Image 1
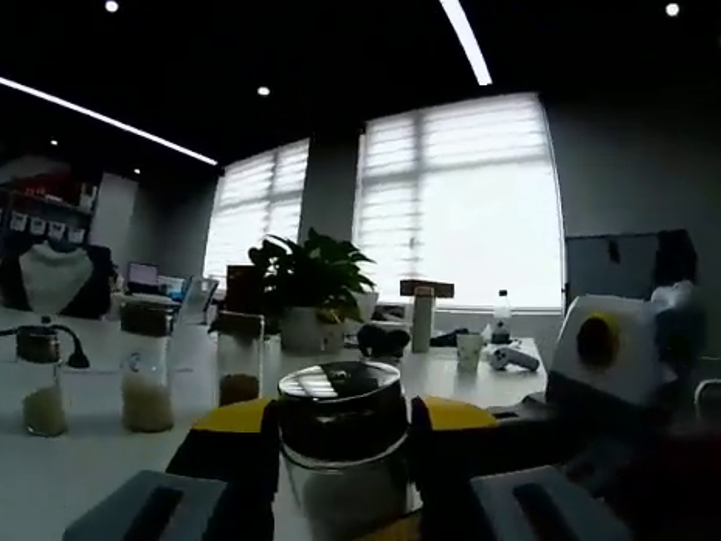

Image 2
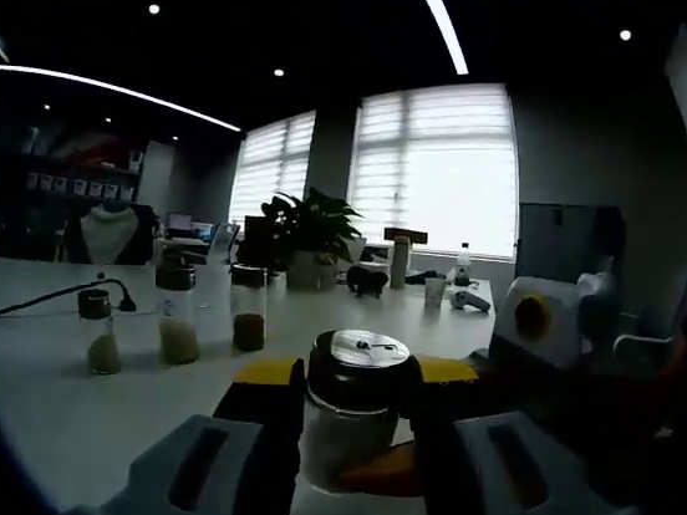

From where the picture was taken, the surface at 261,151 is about 144.0 inches away.
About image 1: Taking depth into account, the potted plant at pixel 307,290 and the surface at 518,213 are 71.8 inches apart.
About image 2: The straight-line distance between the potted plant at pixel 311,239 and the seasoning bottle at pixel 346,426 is 34.5 inches.
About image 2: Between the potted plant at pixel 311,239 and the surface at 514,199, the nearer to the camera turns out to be the potted plant at pixel 311,239.
